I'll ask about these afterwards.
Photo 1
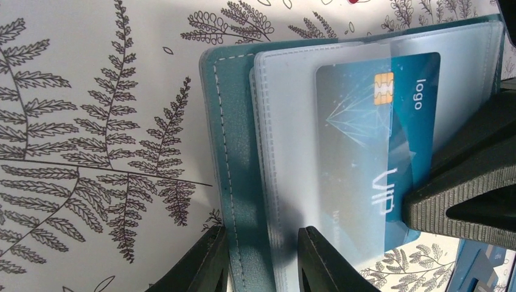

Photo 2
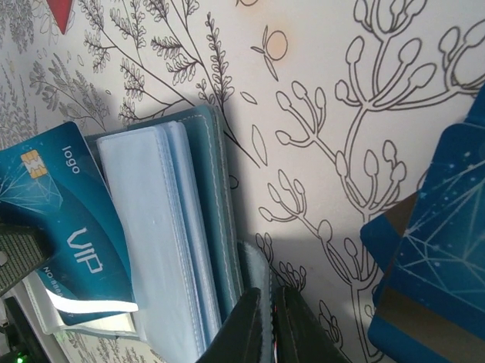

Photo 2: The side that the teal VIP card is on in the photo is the left.
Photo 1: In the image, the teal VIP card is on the right.
